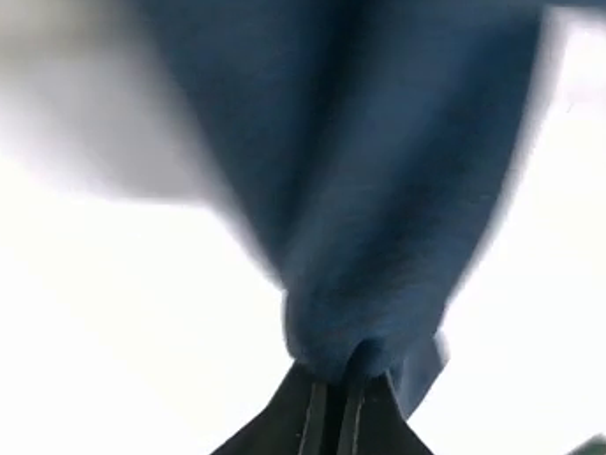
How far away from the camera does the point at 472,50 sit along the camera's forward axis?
177 millimetres

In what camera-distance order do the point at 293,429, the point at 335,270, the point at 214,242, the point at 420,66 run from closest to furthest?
the point at 293,429 < the point at 335,270 < the point at 420,66 < the point at 214,242

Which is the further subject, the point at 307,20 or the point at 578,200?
the point at 578,200

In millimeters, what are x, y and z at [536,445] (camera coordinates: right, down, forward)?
(154, 143, 434)

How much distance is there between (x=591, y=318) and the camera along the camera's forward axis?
41.4cm

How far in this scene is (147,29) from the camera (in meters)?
0.192

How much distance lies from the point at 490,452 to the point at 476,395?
58 millimetres

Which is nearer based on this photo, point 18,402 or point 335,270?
point 335,270

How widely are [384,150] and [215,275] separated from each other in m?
0.093

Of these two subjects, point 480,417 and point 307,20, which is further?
point 480,417

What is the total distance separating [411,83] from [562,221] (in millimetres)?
216

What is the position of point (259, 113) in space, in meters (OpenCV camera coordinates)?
(-0.011, -0.029, 0.186)

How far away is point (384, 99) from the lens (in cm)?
17.1

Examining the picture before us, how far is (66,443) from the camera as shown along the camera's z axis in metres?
0.224

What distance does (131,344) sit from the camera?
22.8cm

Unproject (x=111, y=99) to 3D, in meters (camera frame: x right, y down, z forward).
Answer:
(-0.052, -0.035, 0.199)

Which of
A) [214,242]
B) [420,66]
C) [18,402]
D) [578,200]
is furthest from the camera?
[578,200]

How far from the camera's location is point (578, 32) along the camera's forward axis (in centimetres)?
30.8

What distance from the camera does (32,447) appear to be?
0.718 feet

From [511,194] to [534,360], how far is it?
0.400 feet

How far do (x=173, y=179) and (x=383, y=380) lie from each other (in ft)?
0.369

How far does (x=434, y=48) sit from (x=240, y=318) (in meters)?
0.122

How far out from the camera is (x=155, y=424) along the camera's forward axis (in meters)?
0.244
